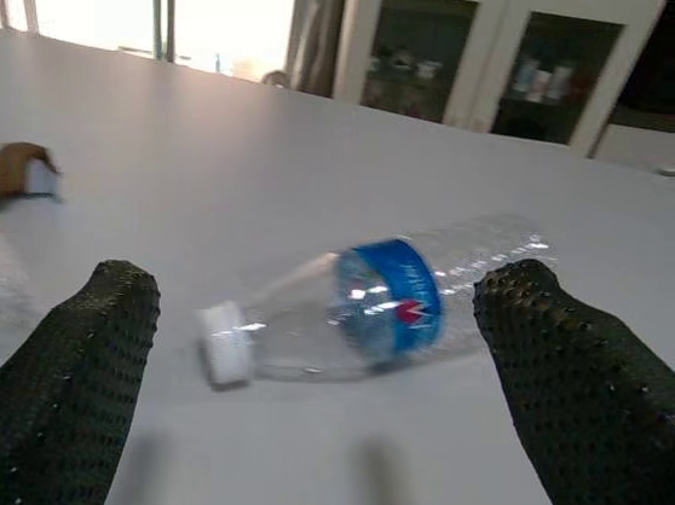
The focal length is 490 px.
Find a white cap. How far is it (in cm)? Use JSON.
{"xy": [228, 342], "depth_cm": 18.3}
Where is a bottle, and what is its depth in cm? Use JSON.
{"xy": [362, 311], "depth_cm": 18.9}
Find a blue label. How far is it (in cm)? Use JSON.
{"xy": [417, 312], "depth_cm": 18.6}
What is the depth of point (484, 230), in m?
0.223
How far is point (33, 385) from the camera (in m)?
0.063
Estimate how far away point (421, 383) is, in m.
0.202
